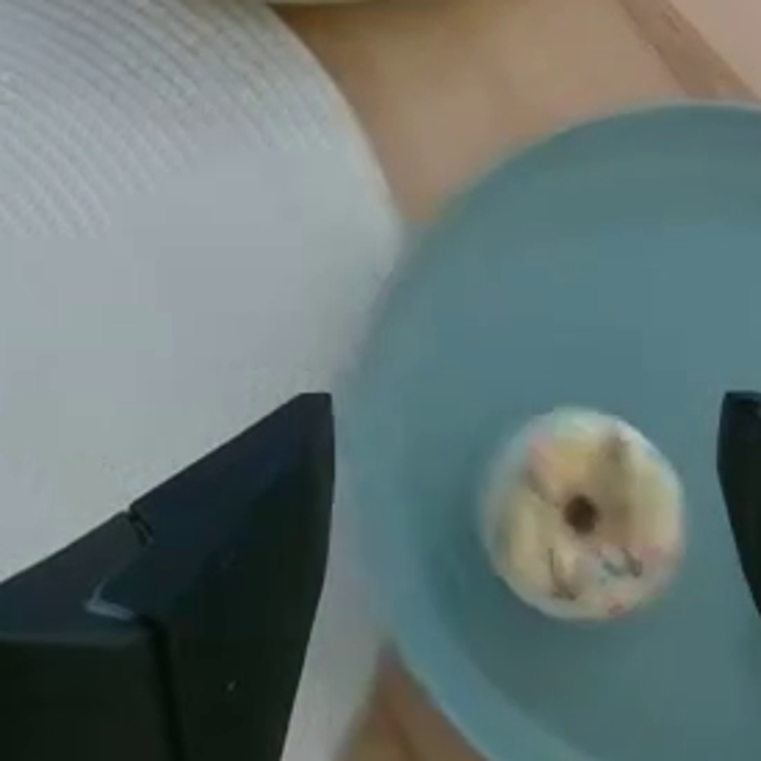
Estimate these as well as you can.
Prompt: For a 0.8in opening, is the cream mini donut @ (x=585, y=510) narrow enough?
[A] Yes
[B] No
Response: [B]

